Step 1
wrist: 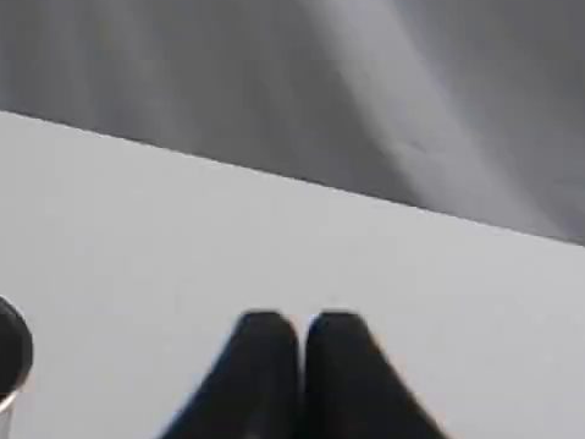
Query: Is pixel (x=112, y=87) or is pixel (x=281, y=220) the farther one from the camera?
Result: Pixel (x=112, y=87)
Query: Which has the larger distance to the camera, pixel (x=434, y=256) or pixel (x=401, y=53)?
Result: Pixel (x=401, y=53)
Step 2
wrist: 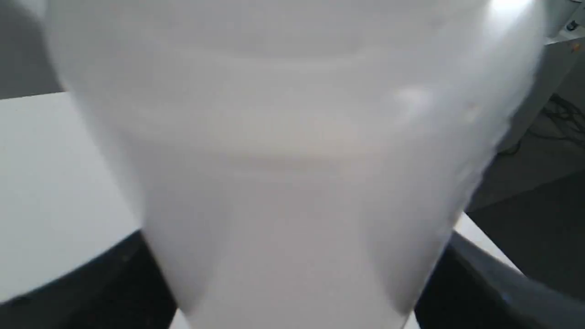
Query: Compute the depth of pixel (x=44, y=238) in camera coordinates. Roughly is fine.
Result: 353 millimetres
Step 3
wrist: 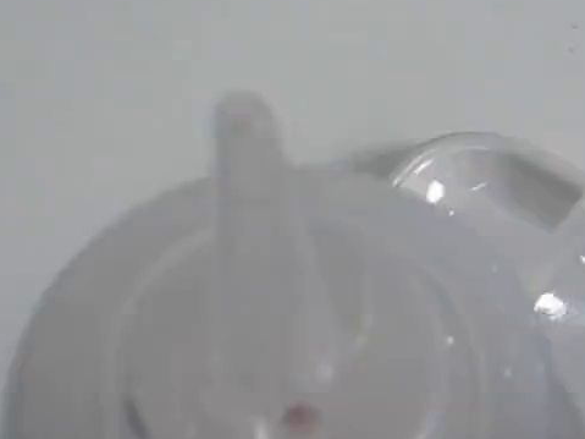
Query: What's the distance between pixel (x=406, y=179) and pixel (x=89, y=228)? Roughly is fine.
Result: 95 millimetres
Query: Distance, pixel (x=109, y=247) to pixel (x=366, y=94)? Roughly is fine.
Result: 101 millimetres
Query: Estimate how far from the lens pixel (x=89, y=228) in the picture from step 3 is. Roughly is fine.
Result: 319 millimetres
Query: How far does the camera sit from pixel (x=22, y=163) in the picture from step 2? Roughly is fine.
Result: 405 millimetres
